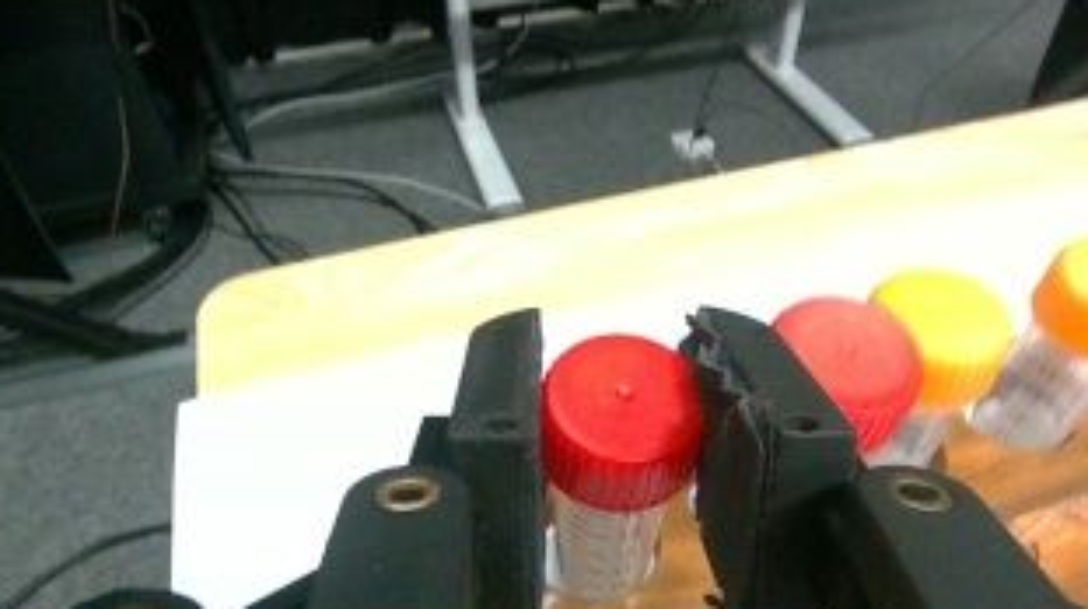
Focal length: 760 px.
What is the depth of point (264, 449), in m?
0.26
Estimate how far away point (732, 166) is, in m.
1.49
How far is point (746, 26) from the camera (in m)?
1.98
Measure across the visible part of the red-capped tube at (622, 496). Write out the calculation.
Actual size ≈ 3.6 cm
Endpoints: (622, 334), (622, 593)
Apparent size = 593 - 334 = 259 px
